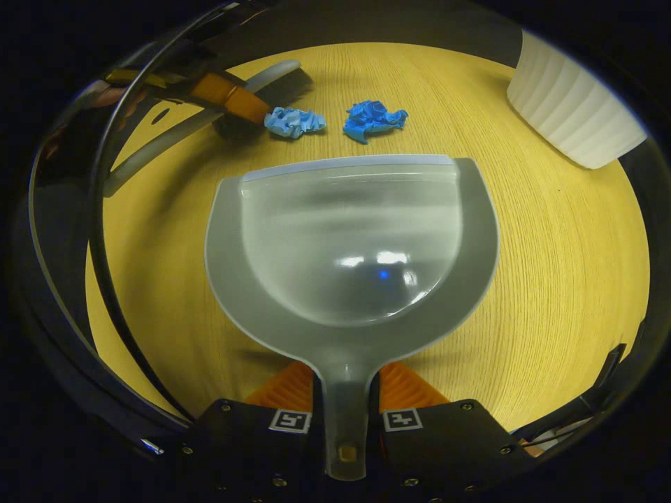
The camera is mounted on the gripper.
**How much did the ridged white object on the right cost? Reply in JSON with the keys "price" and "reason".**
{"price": null, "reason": "The photo doesn't show what it cost, so I can't tell."}

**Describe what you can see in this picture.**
A gripper with orange fingers holds a grey dustpan over a light wood-grain surface, with two crumpled blue pieces ahead of it, a ridged white object at the right, and another gripper with an orange finger at the upper left holding a long grey item.

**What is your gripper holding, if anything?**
A grey dustpan, by its handle

**Depth check: which is nearer the camera, the spot at pixel (254, 359) or the spot at pixel (164, 206)?**
spot at pixel (254, 359)

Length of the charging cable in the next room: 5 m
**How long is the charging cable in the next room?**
The charging cable in the next room is 5 m long.

